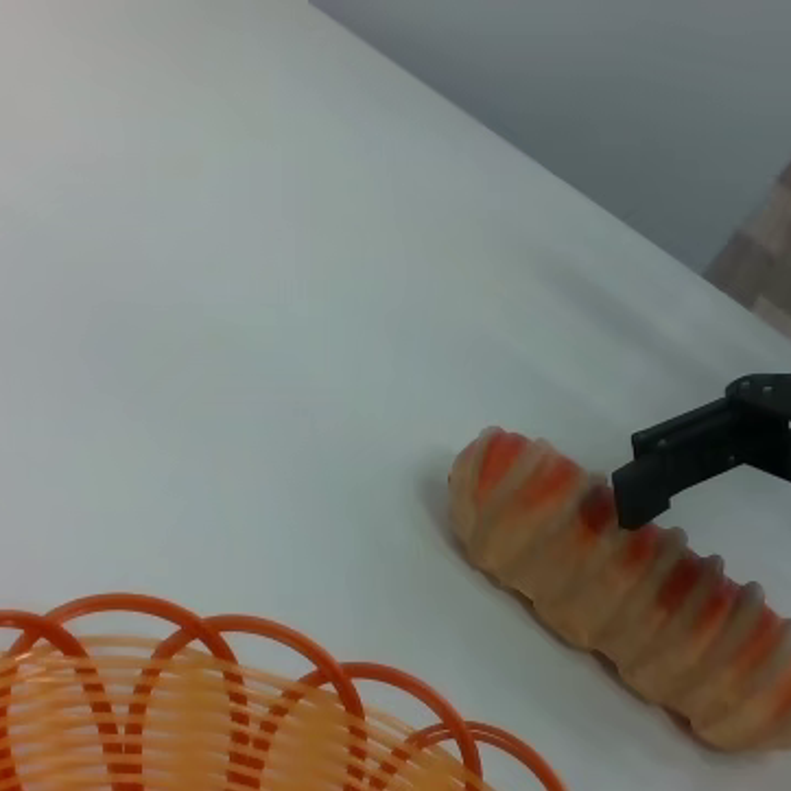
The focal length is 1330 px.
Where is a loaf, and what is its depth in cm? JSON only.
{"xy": [639, 591], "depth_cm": 40.1}
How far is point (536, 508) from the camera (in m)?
0.410
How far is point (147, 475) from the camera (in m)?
0.388
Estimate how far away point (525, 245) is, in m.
0.678
